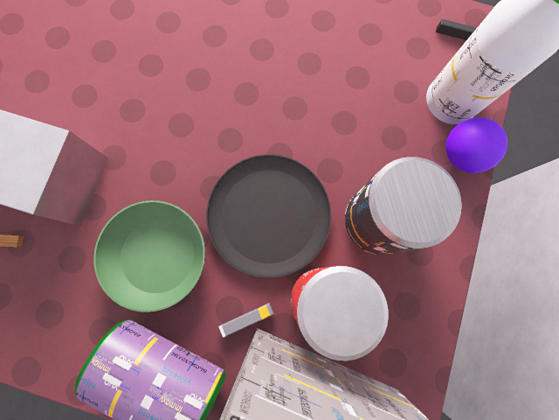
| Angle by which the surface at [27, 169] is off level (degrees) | 0 deg |
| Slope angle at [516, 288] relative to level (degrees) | 90 deg |
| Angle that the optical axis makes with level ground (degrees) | 80 deg |
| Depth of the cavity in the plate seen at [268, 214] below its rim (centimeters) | 1.0 cm |
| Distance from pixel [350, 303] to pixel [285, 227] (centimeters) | 14.5 cm |
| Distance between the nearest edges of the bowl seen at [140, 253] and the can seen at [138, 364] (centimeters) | 0.9 cm |
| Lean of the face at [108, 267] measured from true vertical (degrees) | 35 deg |
